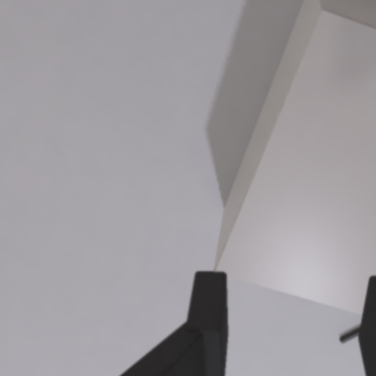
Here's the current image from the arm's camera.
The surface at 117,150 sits 0.247 meters from the camera.
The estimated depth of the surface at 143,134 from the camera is 0.239 meters.
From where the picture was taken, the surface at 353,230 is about 0.192 meters away.
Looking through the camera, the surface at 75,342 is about 0.341 meters away.
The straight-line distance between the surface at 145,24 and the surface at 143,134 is 0.053 meters.
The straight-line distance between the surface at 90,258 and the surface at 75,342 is 0.083 meters.
